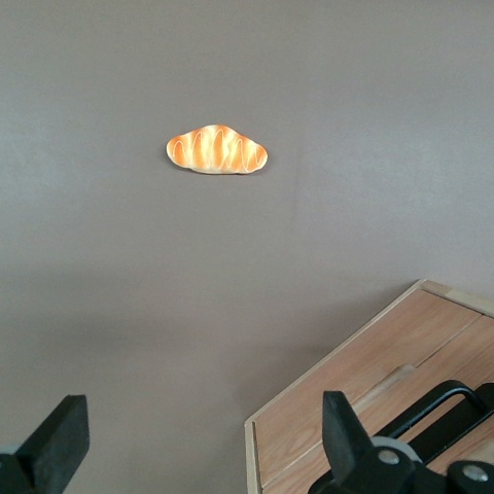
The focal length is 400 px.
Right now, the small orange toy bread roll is 41cm from the gripper tips.
